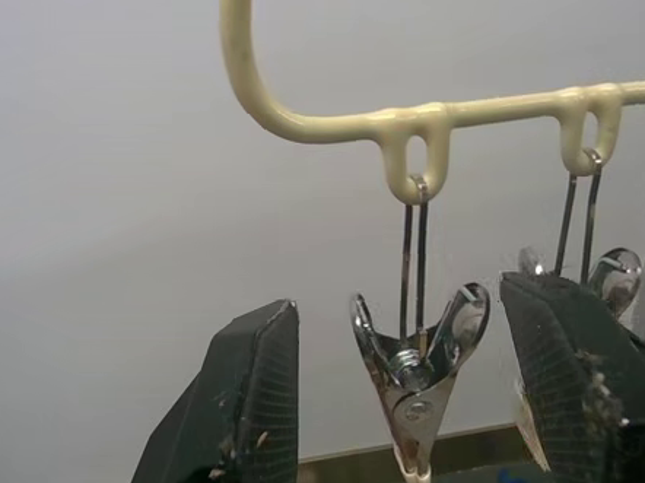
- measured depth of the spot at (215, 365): 0.079 m
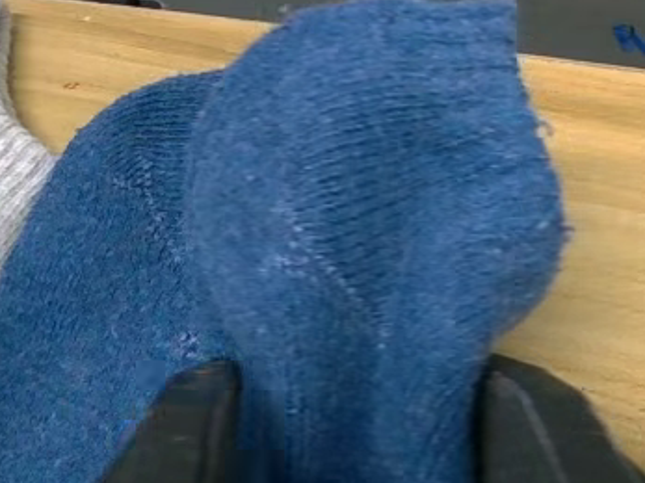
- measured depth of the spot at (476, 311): 0.087 m
